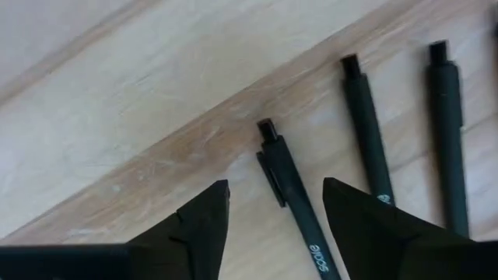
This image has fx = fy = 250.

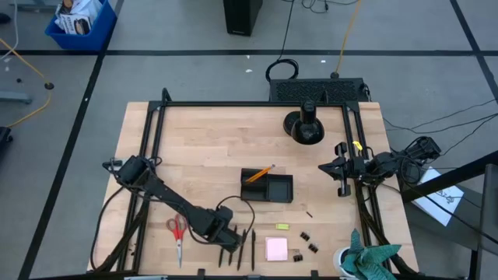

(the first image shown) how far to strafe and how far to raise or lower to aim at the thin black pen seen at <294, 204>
Right 1.0 centimeters, then down 1.0 centimeters.
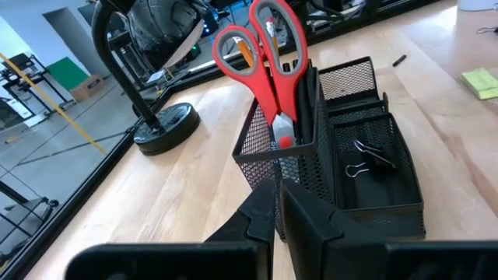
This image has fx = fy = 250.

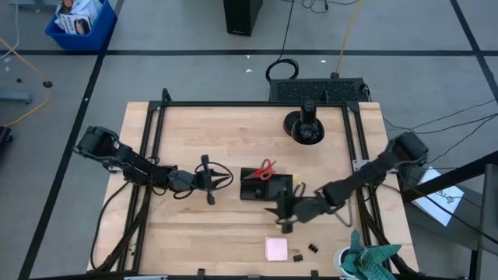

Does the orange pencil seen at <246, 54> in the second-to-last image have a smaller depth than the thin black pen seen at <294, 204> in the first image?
No.
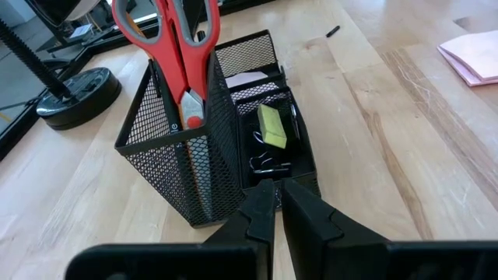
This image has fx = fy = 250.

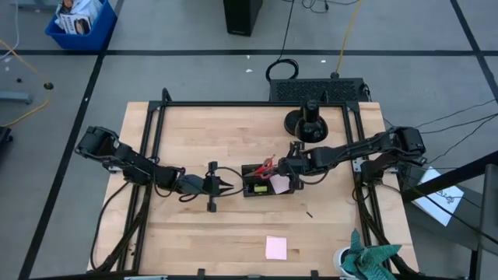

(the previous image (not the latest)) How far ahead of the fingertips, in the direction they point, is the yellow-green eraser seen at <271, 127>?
10.6 centimeters.
